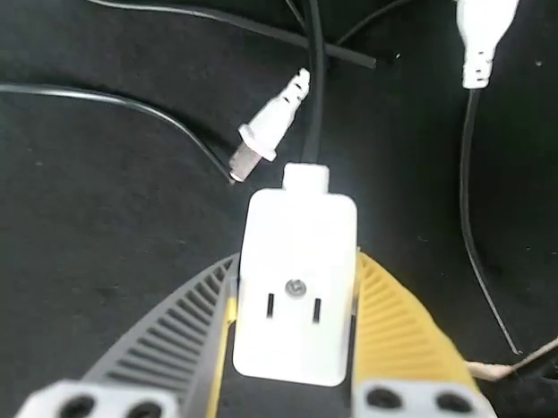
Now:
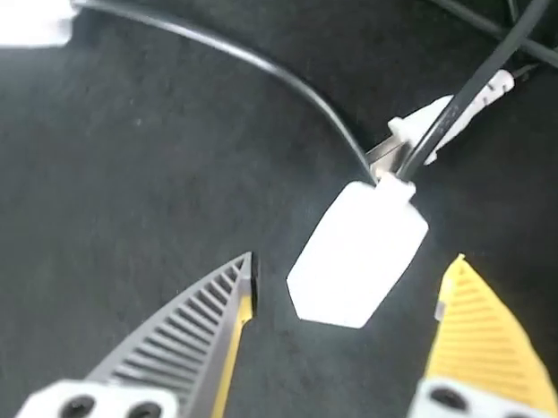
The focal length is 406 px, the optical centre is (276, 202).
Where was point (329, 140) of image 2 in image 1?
[193, 147]
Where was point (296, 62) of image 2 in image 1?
[148, 92]
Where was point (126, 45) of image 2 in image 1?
[10, 107]
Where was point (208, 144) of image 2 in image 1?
[101, 170]
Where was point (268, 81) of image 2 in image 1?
[131, 111]
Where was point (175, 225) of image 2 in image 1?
[97, 235]
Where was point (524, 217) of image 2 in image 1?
[354, 173]
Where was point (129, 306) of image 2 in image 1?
[83, 302]
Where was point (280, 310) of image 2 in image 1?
hidden
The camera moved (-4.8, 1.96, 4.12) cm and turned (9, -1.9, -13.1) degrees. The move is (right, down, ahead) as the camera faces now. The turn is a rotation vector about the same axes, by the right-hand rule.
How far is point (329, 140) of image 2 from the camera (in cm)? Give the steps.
Match in image 1: (193, 147)
Lens distortion: small
Corrected for the turn = (193, 147) rotated by (-9, 1.9, 13.1) degrees = (215, 195)
Disparity in x = 215 - 329 = -114 px
Pixels from centre = 215 - 276 = -61 px
Depth = (focal length * move right - pixels from centre * move ahead) / disparity = (406 * (-4.8) - (-61) * 4.12) / (-114) = (-1948.8 - (-251.32)) / (-114) = -1697.48 / (-114) = 14.9 cm
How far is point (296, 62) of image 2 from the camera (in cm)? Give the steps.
Match in image 1: (148, 92)
Lens distortion: small
Corrected for the turn = (148, 92) rotated by (-9, 1.9, 13.1) degrees = (186, 135)
Disparity in x = 186 - 296 = -110 px
Pixels from centre = 186 - 276 = -90 px
Depth = (focal length * move right - pixels from centre * move ahead) / disparity = (406 * (-4.8) - (-90) * 4.12) / (-110) = (-1948.8 - (-370.8)) / (-110) = -1578 / (-110) = 14.3 cm
